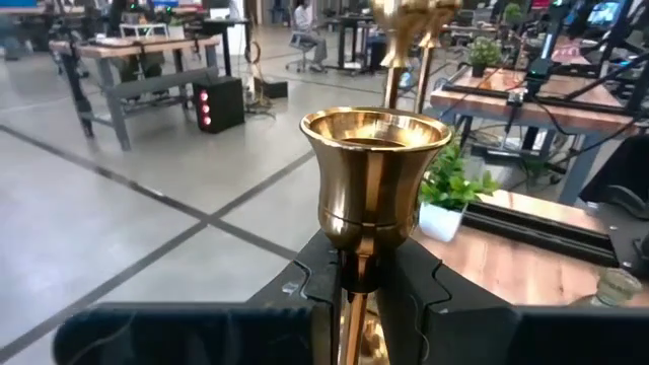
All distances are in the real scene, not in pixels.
Distance (the point at (481, 183), the point at (539, 210)) - 0.19 m.
camera range to the point at (260, 205) - 2.08 m.
which farther the point at (115, 115) or the point at (481, 183) - The point at (115, 115).
